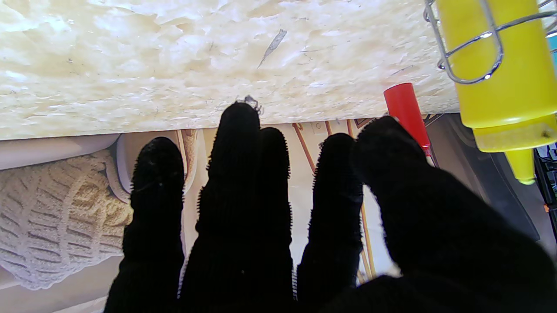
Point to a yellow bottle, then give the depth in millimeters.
<504, 67>, 128 mm
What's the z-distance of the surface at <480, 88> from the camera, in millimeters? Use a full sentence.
In this image, the depth of the surface at <480, 88> is roughly 138 mm.
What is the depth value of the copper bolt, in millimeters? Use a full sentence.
I don't see the copper bolt anywhere in the frame.
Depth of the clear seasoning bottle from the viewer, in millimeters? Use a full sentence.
I can't tell, because I don't see any clear seasoning bottle.
